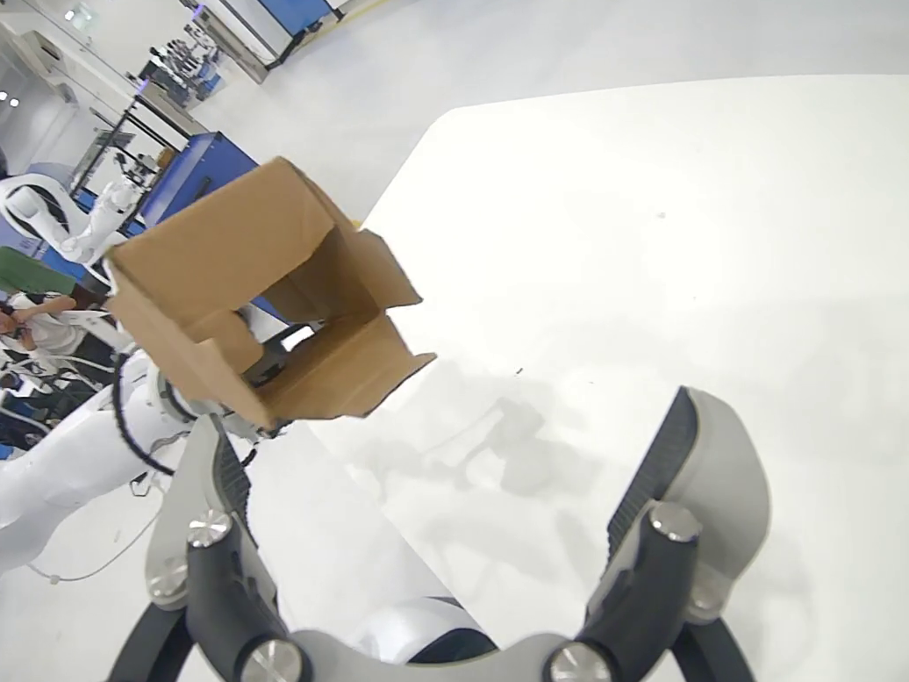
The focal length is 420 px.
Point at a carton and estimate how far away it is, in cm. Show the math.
Location: (235, 235)
Endpoints: (200, 199), (337, 418)
Span in the image = sqrt((337 - 200)^2 + (418 - 199)^2) = 258 px
Actual span: about 9.7 cm
Distance from the camera = focal length * actual span / span in the image = 420 * 9.7 / 258 = 15.8 cm
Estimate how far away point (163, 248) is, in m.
0.14
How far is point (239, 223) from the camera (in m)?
0.15
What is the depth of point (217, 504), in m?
0.09
